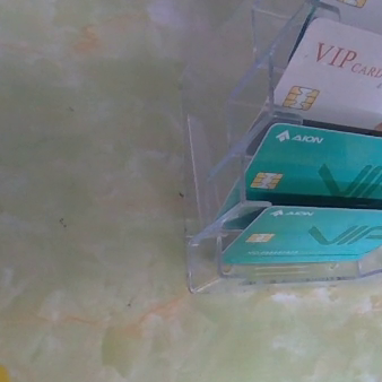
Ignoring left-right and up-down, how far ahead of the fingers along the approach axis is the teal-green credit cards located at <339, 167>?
around 0.092 meters
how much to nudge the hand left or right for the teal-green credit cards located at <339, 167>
0.041 meters to the right
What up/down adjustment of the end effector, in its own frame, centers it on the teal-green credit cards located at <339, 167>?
0.008 meters up
